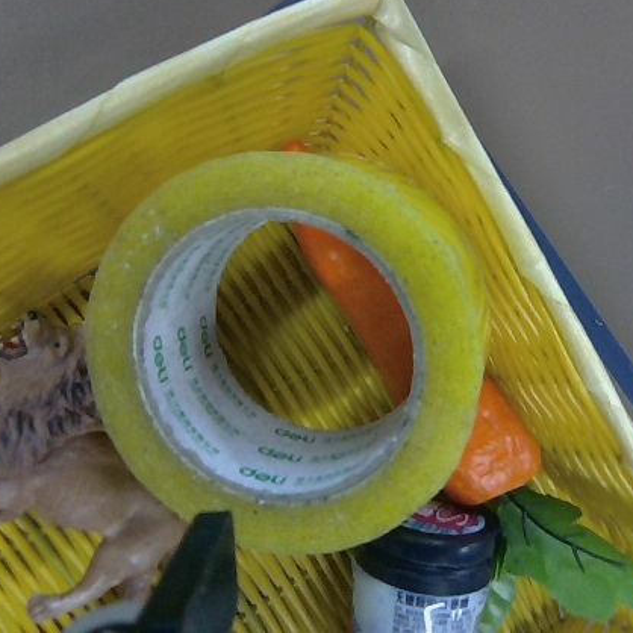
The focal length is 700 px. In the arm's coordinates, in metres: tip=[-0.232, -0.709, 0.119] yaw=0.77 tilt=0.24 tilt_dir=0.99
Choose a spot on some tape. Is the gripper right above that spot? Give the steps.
Tape: pixel (303, 489)
Going straight down, the gripper lands at: (417, 488)
Gap right in the picture ≈ -0.028 m
Gap up in the picture ≈ -0.003 m
Picture right, in the arm's axes = (cos(yaw), sin(yaw)) = (cos(0.77), sin(0.77)) = (0.718, 0.696)
Picture up, in the arm's axes = (-sin(yaw), cos(yaw)) = (-0.696, 0.718)
Move = gap right × picture right + gap up × picture up = -0.028 × (0.718, 0.696) + (-0.003) × (-0.696, 0.718) = (-0.018, -0.022) m
Target = tip + move = (-0.232, -0.709) + (-0.018, -0.022) = (-0.250, -0.731) m
Length of the move = √((-0.018)² + (-0.022)²) = 0.028 m
Lined up (within 0.02 m)? 0.028 ≥ 0.02, so no
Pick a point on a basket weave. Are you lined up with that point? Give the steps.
Basket weave: pixel (336, 73)
Going straight down, the gripper lands at: (417, 488)
Gap right in the picture ≈ -0.012 m
Gap up in the picture ≈ 0.117 m
Picture right, in the arm's axes = (cos(yaw), sin(yaw)) = (cos(0.77), sin(0.77)) = (0.718, 0.696)
Picture up, in the arm's axes = (-sin(yaw), cos(yaw)) = (-0.696, 0.718)
Move = gap right × picture right + gap up × picture up = -0.012 × (0.718, 0.696) + 0.117 × (-0.696, 0.718) = (-0.090, 0.076) m
Target = tip + move = (-0.232, -0.709) + (-0.090, 0.076) = (-0.322, -0.633) m
Length of the move = √((-0.090)² + 0.076²) = 0.118 m
Lined up (within 0.02 m)? 0.118 ≥ 0.02, so no
